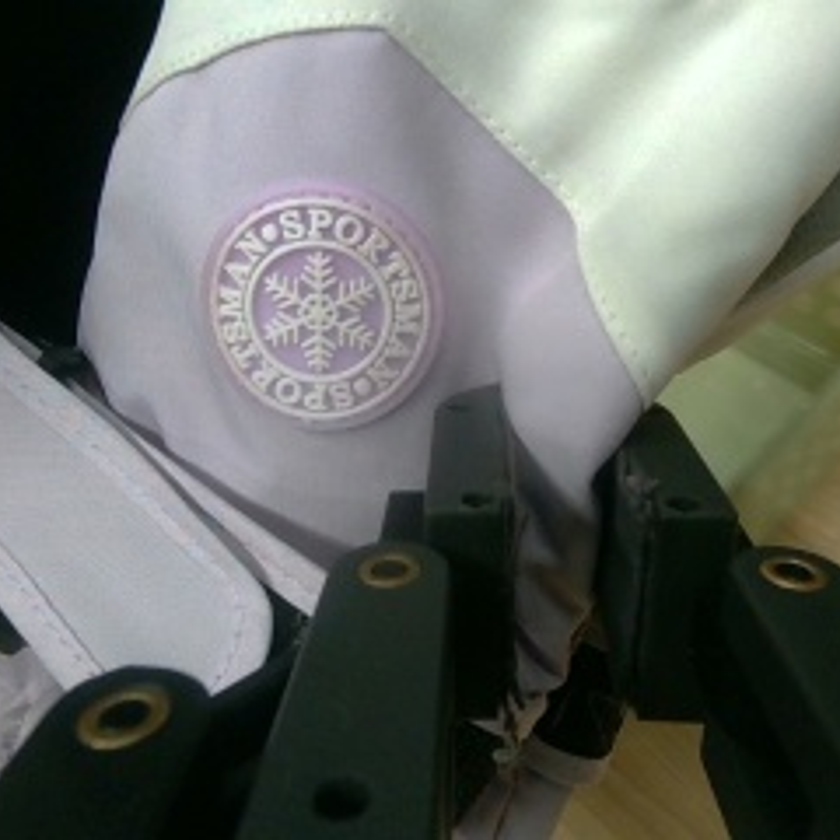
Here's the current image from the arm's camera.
<question>Horizontally in the photo, is the path from the basket located at (775, 376) to the round snowflake badge to the right or to the left?</question>
<answer>Left.</answer>
<question>Is the round snowflake badge supposed to come closer to the camera or go farther from the camera to get to the basket located at (775, 376)?</question>
<answer>Farther.</answer>
<question>Quick one: the round snowflake badge narrower than 1.5 centimetres?</question>
<answer>Nope.</answer>
